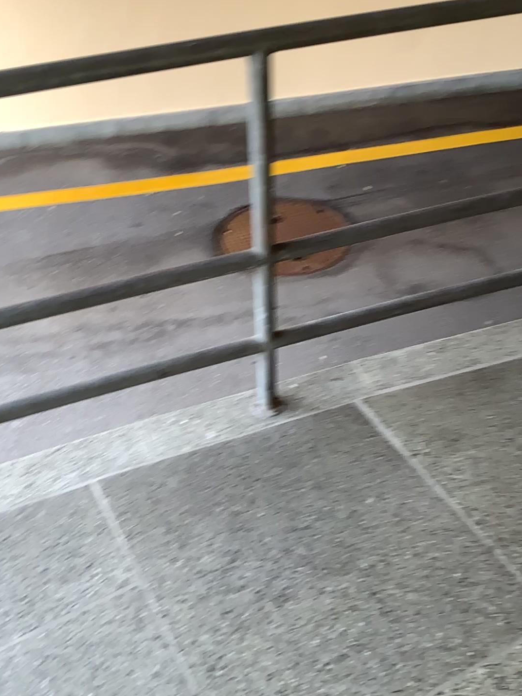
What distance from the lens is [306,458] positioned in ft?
6.12

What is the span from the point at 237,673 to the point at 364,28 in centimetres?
123

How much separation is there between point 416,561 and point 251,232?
77cm

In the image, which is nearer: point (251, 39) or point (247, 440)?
point (251, 39)

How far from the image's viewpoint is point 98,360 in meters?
3.41

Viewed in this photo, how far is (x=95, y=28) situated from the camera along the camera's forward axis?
15.7 ft

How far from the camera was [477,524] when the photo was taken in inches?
66.8

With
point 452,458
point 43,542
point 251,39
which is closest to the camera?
point 251,39

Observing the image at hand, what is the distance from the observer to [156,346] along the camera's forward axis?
3.45 m

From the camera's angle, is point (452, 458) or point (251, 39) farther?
point (452, 458)

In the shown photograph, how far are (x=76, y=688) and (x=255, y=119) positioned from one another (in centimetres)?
112

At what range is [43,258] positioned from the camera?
416cm

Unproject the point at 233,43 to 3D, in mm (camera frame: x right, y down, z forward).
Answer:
(-47, -526, 1330)

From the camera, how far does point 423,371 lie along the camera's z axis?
2.07 metres

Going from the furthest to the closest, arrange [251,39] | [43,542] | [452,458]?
[452,458] → [43,542] → [251,39]

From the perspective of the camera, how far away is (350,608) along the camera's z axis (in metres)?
1.55

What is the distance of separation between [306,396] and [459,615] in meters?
0.71

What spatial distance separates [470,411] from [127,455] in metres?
0.86

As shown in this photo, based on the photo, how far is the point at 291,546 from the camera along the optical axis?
167cm

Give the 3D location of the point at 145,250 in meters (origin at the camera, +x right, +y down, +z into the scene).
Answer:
(-0.63, -0.53, 4.20)

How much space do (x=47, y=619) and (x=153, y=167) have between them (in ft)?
12.6

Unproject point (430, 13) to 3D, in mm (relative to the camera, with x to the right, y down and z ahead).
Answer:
(338, -667, 1545)
